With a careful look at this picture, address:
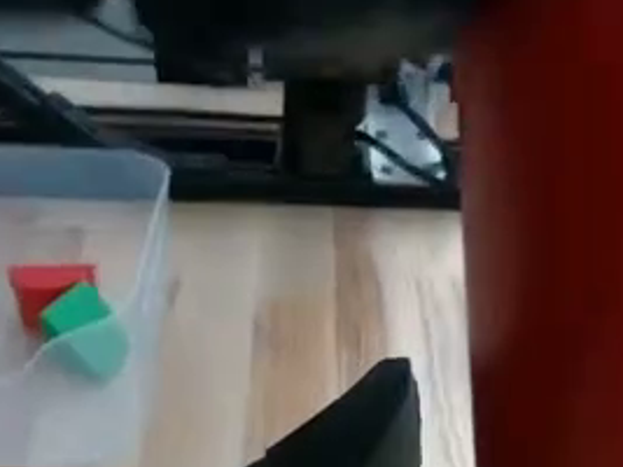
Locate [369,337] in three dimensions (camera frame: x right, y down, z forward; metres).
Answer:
(0.034, 0.058, 0.429)

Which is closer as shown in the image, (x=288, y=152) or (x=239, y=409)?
(x=239, y=409)

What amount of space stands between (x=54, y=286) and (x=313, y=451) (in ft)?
1.176

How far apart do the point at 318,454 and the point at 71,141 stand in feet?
1.573

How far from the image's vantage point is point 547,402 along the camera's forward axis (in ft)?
0.200

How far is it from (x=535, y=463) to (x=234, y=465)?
0.308 metres

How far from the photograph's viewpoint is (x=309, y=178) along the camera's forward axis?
1.802 ft

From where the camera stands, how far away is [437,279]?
47.5 cm

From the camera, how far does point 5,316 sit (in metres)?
0.438

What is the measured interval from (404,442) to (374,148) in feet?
1.586

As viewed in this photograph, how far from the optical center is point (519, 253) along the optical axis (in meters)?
0.059

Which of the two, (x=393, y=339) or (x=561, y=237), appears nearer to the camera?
(x=561, y=237)

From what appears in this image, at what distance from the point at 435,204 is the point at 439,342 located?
14.7 centimetres

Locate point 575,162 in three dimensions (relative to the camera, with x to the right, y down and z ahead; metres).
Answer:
(0.019, -0.005, 0.053)

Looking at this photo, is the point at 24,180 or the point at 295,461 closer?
the point at 295,461

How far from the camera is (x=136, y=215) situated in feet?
1.717

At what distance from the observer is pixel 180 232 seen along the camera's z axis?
513mm

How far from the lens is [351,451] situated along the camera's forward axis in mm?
78

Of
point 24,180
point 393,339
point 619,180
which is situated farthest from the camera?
point 24,180

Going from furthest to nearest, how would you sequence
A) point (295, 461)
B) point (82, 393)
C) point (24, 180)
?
point (24, 180) → point (82, 393) → point (295, 461)

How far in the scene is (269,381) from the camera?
39.9 cm

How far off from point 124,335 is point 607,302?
31.4 cm

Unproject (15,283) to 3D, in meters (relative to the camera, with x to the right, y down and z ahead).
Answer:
(-0.143, 0.026, 0.416)
